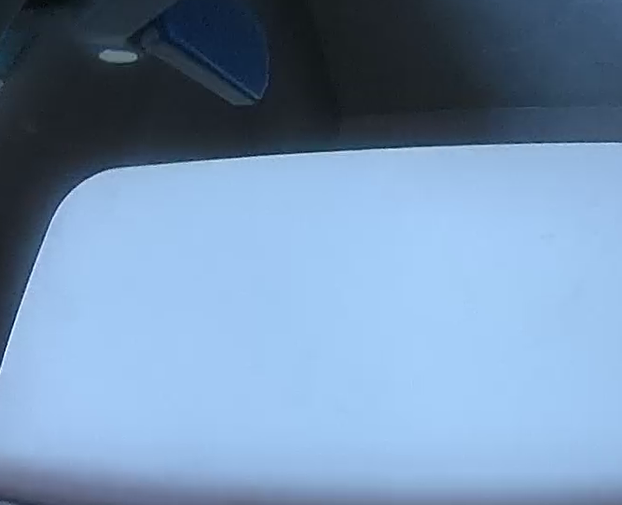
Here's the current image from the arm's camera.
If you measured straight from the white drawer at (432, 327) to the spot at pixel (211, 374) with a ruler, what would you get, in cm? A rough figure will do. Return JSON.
{"value_cm": 6}
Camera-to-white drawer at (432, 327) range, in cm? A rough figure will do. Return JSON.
{"value_cm": 16}
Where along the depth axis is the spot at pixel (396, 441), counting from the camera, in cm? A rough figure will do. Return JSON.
{"value_cm": 15}
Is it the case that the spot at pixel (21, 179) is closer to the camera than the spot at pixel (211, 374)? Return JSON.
{"value": false}
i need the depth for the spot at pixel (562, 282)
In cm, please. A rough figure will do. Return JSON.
{"value_cm": 16}
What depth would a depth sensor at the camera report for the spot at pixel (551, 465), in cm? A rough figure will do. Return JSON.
{"value_cm": 14}
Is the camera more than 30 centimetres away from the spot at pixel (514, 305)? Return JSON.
{"value": false}
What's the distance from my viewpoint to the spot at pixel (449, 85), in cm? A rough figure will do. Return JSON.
{"value_cm": 87}
